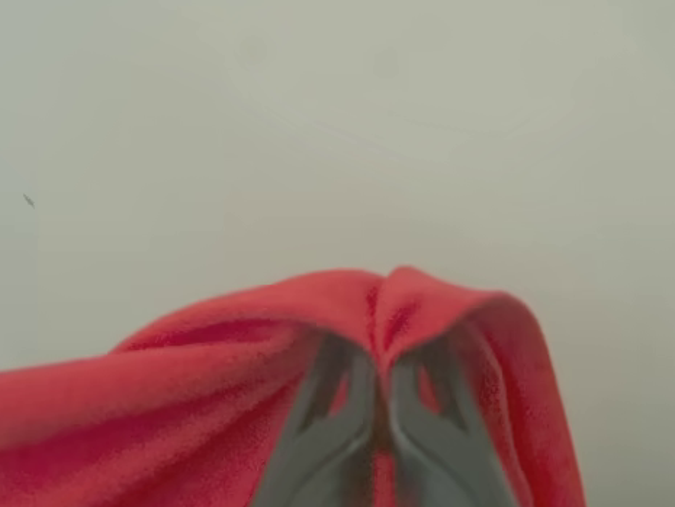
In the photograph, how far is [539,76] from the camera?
39.1 centimetres

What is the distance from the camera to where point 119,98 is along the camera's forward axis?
18.45 inches

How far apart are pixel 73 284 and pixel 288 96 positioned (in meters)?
0.225

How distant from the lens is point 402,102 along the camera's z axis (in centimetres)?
41.9

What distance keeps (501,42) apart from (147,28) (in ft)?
0.690

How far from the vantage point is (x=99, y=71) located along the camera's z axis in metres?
0.465

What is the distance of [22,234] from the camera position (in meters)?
0.534

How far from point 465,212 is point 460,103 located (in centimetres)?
6.6

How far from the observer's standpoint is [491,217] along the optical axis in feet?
1.410

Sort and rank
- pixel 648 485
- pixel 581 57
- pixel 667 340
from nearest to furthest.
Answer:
pixel 581 57, pixel 667 340, pixel 648 485

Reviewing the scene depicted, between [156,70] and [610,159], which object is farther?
[156,70]

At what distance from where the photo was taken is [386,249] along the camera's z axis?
1.500 feet

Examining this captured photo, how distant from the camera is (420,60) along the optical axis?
406mm

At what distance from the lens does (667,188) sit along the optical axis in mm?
392

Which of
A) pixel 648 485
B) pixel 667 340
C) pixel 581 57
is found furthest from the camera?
pixel 648 485

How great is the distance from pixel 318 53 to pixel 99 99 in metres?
0.150

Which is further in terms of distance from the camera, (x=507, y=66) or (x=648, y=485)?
(x=648, y=485)

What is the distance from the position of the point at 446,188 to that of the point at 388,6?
0.354ft

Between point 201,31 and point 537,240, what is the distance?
9.29 inches

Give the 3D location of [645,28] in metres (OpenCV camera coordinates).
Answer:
(0.162, -0.119, 0.365)

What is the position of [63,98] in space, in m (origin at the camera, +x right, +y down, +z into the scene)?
(-0.174, -0.099, 0.480)

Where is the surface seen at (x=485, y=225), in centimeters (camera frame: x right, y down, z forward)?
(9.2, -1.7, 43.3)

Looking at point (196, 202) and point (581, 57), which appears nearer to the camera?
point (581, 57)
